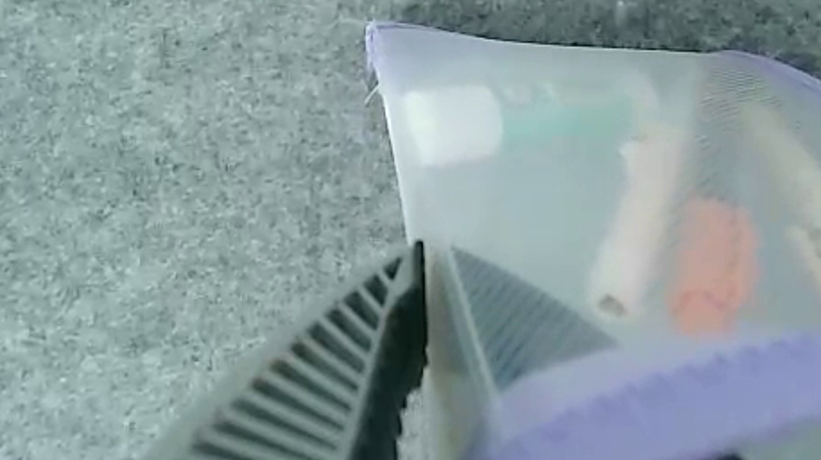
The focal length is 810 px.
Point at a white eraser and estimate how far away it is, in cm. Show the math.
Pixel: (452, 120)
Edge pixels: (411, 130), (503, 117)
Apparent size = sqrt((503 - 411)**2 + (130 - 117)**2) = 93 px
True size ~ 2.9 cm
Depth = focal length * true size / apparent size = 810 * 2.9 / 93 = 25.3 cm
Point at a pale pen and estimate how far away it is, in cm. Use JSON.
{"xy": [633, 226], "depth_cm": 24.8}
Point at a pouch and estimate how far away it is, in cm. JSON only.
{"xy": [551, 190], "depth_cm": 25.2}
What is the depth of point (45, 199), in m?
0.28
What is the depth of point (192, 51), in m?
0.28
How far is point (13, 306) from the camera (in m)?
0.28
